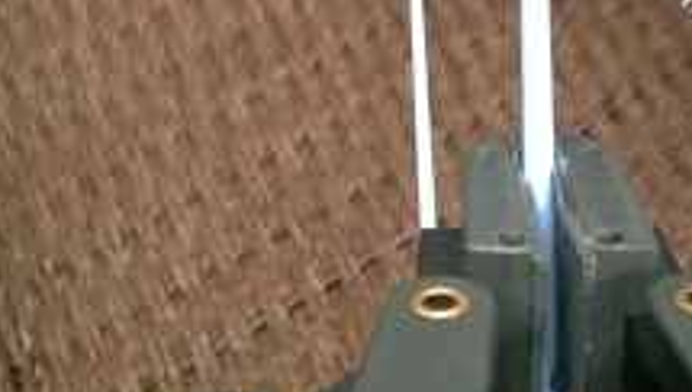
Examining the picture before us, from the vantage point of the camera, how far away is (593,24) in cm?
24.8

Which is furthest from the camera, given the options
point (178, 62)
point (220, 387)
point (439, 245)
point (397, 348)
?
point (178, 62)

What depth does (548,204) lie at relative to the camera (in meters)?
0.092

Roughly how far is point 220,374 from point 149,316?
0.030 metres

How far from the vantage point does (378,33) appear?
0.259 meters

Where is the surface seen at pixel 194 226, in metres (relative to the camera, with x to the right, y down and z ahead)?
(-0.048, 0.010, 0.242)

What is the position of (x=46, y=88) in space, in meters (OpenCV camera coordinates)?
(-0.107, -0.040, 0.271)

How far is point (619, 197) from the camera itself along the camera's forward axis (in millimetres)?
84

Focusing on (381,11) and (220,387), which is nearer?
(220,387)

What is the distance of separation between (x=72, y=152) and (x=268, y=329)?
0.316 ft

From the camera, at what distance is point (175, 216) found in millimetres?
244

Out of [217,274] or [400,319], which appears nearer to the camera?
[400,319]

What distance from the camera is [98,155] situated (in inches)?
10.13

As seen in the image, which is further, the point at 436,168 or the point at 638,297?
the point at 436,168

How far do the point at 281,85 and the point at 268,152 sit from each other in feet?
0.088

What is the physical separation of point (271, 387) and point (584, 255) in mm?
160

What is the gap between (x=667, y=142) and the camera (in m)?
0.227

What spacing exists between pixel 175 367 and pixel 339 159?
8.3 centimetres

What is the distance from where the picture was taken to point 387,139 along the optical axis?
0.242 meters

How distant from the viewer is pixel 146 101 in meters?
0.263

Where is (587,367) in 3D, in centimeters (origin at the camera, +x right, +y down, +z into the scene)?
(2.7, 2.0, 7.7)

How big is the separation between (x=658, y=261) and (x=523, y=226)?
0.016 meters

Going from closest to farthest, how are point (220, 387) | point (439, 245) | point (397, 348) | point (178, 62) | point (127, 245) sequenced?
point (397, 348) < point (439, 245) < point (220, 387) < point (127, 245) < point (178, 62)
